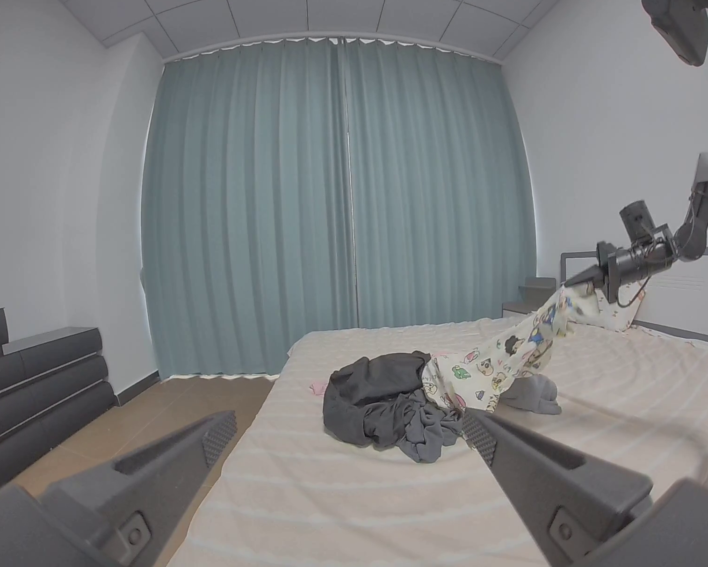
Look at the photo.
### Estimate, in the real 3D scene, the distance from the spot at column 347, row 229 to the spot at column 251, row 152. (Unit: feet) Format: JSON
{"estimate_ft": 3.1}

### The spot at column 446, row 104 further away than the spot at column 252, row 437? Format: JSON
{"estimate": true}

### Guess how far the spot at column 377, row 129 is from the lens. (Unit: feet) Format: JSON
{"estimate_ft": 5.6}

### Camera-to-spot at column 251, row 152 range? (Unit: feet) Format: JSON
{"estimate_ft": 5.3}

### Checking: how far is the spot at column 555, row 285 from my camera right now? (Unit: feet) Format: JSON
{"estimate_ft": 5.3}

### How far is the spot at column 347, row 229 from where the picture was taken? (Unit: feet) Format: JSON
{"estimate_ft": 5.6}

